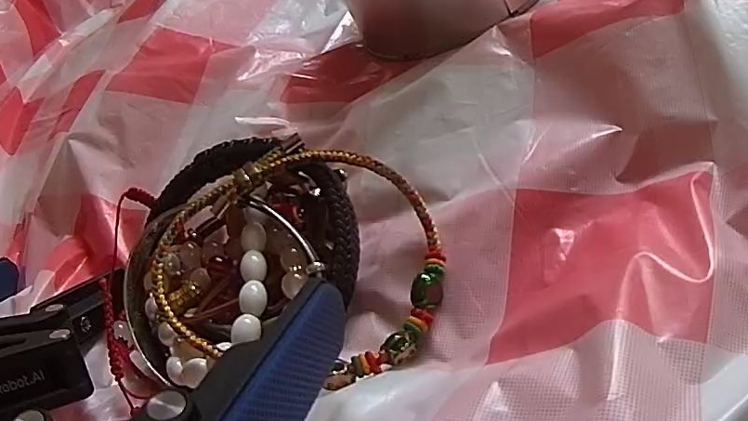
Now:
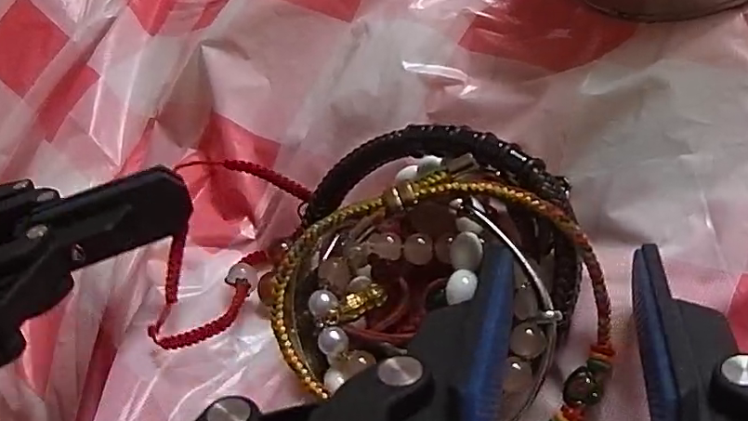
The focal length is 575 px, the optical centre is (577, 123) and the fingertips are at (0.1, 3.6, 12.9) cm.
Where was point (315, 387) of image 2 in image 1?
[158, 373]
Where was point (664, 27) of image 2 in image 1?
[440, 54]
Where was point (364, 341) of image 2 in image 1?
[194, 324]
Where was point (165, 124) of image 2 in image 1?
[41, 216]
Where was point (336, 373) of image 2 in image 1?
[175, 357]
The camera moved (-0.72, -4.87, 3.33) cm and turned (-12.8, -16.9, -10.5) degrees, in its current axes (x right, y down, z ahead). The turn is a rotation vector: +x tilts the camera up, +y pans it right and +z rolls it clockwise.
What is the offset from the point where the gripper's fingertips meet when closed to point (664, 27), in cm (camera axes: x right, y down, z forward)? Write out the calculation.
In image 1: (440, 54)
Lens distortion: small
Corrected for the turn = (440, 54) rotated by (12.8, 16.9, 10.5) degrees = (637, -89)
Disparity in y = -89 - 27 = -116 px
Pixels from centre = -89 - 123 = -212 px
Depth = (focal length * move down - pixels from centre * move ahead) / disparity = (575 * (-4.87) - (-212) * 3.33) / (-116) = (-2800.25 - (-705.96)) / (-116) = -2094.29 / (-116) = 18.1 cm
Right of the camera = (x - centre x) * depth / focal length = (664 - 577) * 18.1 / 575 = 2.7 cm
Down from the camera = (y - centre y) * depth / focal length = (27 - 123) * 18.1 / 575 = -3.0 cm
From the fingertips = (right, down, depth) - fingertips = (2.7, -3.0, 18.1) - (0.1, 3.6, 12.9) = (2.6, -6.6, 5.2) cm
Between the fingers? no
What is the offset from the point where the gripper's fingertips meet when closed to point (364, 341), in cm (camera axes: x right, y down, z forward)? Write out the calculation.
In image 1: (194, 324)
Lens distortion: large, but it mostly cancels out here
Corrected for the turn = (194, 324) rotated by (12.8, 16.9, 10.5) degrees = (399, 125)
Disparity in y = 125 - 341 = -216 px
Pixels from centre = 125 - 123 = 2 px
Depth = (focal length * move down - pixels from centre * move ahead) / disparity = (575 * (-4.87) - 2 * 3.33) / (-216) = (-2800.25 - 6.66) / (-216) = -2806.91 / (-216) = 13.0 cm
Right of the camera ~ -5.3 cm
Down from the camera ~ 5.5 cm
From the fingertips = (right, down, depth) - fingertips = (-5.3, 5.5, 13.0) - (0.1, 3.6, 12.9) = (-5.4, 1.9, 0.1) cm
Between the fingers? no
